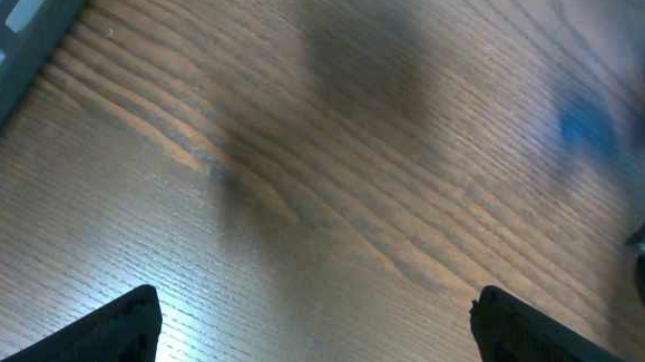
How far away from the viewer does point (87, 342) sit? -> around 0.066m
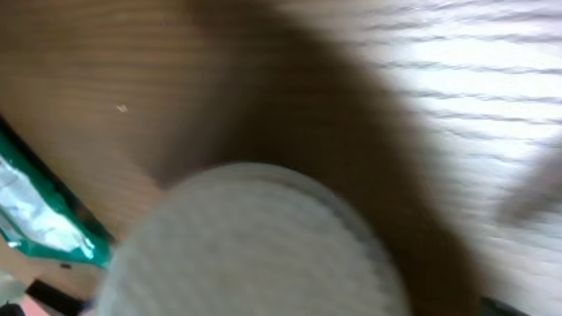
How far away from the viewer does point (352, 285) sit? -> around 0.101m
